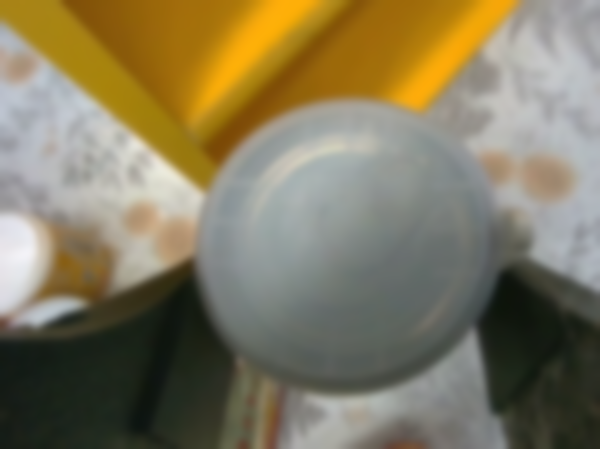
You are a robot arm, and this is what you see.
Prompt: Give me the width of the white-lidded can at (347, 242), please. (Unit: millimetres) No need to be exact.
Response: 65 mm.

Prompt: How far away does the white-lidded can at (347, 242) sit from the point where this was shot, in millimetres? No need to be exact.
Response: 92 mm.

